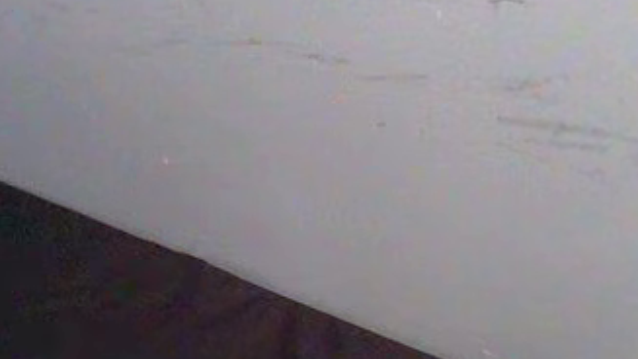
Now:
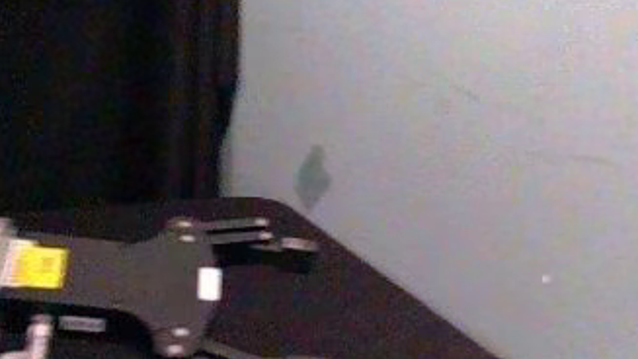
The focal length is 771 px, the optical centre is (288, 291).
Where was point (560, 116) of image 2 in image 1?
[133, 8]
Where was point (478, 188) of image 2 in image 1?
[92, 93]
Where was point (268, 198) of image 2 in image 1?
out of view
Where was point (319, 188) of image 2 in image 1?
out of view
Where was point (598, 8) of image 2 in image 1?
out of view
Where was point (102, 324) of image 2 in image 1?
out of view
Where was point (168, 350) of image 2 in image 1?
out of view
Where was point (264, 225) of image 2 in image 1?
out of view
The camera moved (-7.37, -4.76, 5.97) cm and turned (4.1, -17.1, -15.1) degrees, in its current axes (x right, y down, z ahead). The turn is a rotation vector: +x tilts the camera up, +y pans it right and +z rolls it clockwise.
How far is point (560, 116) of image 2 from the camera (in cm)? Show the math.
In image 1: (133, 8)
Lens distortion: small
Corrected for the turn = (133, 8) rotated by (-4.1, 17.1, 15.1) degrees = (434, 69)
Parallax in x = 434 - 560 = -126 px
Pixels from centre = 434 - 288 = 146 px
Depth = (focal length * move right - pixels from centre * move ahead) / parallax = (771 * (-7.37) - 146 * 5.97) / (-126) = (-5682.27 - 871.62) / (-126) = -6553.89 / (-126) = 52.0 cm
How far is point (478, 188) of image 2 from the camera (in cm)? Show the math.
In image 1: (92, 93)
Lens distortion: small
Corrected for the turn = (92, 93) rotated by (-4.1, 17.1, 15.1) degrees = (374, 141)
Parallax in x = 374 - 478 = -104 px
Pixels from centre = 374 - 288 = 86 px
Depth = (focal length * move right - pixels from centre * move ahead) / parallax = (771 * (-7.37) - 86 * 5.97) / (-104) = (-5682.27 - 513.42) / (-104) = -6195.69 / (-104) = 59.6 cm
